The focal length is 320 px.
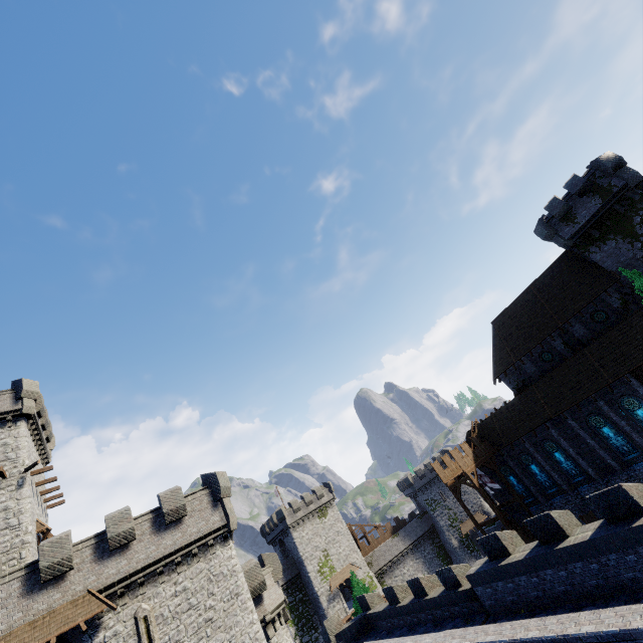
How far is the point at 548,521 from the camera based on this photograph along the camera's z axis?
12953mm

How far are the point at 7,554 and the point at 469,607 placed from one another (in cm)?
2837

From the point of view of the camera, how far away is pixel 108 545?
18844 mm

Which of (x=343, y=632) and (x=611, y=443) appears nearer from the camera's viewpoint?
(x=343, y=632)

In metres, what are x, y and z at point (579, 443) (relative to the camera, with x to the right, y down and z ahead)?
(23.61, 11.18, 29.45)

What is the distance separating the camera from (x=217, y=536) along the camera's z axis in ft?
69.8

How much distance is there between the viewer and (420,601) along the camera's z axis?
1848 cm

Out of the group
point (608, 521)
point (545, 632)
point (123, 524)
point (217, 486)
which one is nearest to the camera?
point (545, 632)

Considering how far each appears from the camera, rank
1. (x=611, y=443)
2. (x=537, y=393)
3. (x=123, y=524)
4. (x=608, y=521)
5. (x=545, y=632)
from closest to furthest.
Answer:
(x=545, y=632) → (x=608, y=521) → (x=123, y=524) → (x=611, y=443) → (x=537, y=393)

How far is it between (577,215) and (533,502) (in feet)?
94.1

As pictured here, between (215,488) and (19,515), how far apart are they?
45.0ft

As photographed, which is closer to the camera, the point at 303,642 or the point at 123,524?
the point at 123,524

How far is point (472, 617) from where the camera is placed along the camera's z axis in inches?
618

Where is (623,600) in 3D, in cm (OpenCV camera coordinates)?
(997, 921, 1062)

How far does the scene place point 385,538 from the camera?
193 ft

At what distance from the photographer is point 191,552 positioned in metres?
20.3

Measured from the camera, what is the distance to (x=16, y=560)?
21000mm

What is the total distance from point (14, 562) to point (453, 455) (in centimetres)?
3484

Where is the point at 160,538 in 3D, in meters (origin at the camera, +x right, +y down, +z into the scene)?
(-10.02, 13.45, 19.97)

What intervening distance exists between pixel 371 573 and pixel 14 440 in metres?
53.6

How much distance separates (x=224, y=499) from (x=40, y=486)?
1935 cm

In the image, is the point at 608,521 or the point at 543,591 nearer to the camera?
the point at 608,521

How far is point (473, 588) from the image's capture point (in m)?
15.3
